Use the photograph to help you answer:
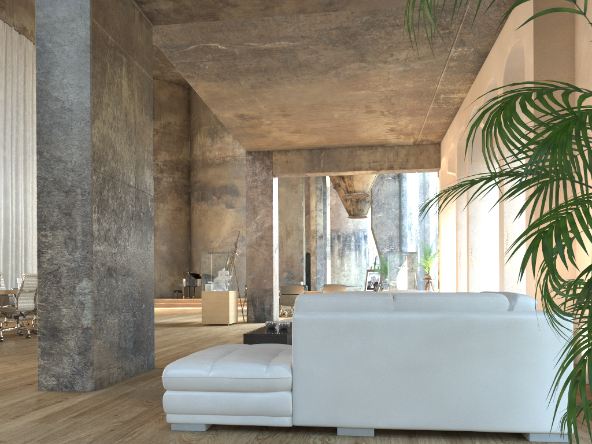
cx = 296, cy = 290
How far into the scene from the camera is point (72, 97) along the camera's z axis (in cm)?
375

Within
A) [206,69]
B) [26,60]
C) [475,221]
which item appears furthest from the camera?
[26,60]

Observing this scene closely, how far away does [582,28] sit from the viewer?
4.77 meters

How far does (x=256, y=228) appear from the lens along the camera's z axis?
11.4m

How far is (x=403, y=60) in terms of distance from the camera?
693 centimetres

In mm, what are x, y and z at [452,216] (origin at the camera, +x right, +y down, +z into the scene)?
(3360, -1594, 10915)

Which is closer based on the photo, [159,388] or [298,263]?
[159,388]

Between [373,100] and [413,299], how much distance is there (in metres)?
6.60

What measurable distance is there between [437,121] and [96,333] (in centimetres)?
778

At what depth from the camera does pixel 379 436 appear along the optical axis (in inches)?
100

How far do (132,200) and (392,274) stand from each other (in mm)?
56075

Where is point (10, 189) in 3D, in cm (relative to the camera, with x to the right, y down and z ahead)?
(-847, -299, 1509)

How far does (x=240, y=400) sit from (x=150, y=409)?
86 centimetres

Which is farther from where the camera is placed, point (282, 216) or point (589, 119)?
point (282, 216)

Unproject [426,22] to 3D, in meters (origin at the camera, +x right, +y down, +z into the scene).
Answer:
(1.52, -3.13, 5.94)

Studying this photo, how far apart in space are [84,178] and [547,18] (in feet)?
15.1

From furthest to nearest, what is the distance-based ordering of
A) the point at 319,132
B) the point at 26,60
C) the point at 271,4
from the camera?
the point at 26,60, the point at 319,132, the point at 271,4

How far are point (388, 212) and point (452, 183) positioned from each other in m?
6.49

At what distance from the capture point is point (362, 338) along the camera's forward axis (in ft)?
8.32

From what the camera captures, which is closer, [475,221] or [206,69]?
[206,69]

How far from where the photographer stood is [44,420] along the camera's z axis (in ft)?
9.53

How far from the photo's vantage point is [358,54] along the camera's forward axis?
6.73 metres

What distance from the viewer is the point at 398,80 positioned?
7.56m
